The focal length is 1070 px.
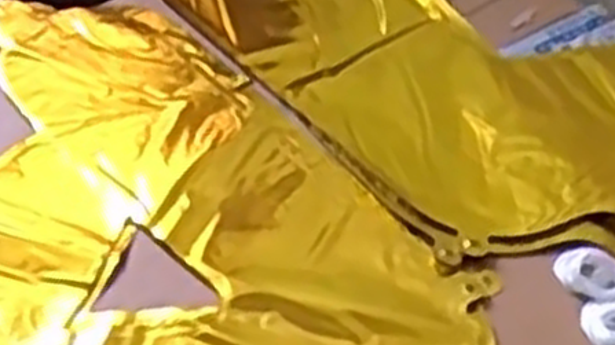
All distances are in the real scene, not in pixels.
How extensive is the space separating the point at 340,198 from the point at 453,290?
3.31 inches

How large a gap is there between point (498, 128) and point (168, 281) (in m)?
0.214

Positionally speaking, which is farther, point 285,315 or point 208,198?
point 208,198

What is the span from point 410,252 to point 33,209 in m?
0.203

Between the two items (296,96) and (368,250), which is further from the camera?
(296,96)

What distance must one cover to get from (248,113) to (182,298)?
0.141 metres

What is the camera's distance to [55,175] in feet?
1.945

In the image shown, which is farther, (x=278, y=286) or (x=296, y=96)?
(x=296, y=96)

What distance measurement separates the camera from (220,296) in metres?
0.535

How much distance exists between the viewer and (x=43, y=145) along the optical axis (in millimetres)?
610

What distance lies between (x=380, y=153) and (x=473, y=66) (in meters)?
0.097

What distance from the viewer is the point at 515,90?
0.656 meters

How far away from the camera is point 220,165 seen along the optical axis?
1.967 feet

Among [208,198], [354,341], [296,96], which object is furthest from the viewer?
[296,96]

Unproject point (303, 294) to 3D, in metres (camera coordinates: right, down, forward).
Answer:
(-0.002, 0.061, 0.540)

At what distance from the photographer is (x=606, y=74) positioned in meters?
0.672

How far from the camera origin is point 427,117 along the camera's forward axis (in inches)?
24.91

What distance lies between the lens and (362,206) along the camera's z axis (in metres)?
0.585

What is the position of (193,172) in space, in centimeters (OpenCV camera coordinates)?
(-6.3, 0.0, 59.3)

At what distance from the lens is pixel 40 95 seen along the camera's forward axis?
64.5cm

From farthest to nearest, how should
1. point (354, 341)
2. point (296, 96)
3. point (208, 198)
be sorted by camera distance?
point (296, 96), point (208, 198), point (354, 341)

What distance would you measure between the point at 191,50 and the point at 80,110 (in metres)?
0.085

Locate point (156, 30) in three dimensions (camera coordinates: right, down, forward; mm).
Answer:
(-100, -93, 698)
